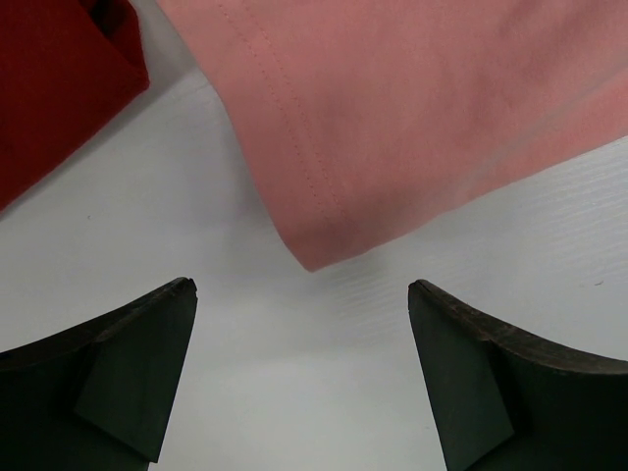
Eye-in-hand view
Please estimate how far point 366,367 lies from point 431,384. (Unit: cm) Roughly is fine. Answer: 9 cm
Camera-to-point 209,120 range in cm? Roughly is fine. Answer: 15 cm
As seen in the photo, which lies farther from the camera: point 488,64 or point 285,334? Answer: point 285,334
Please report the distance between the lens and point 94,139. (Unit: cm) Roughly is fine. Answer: 16 cm
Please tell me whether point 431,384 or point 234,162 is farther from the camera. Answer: point 234,162
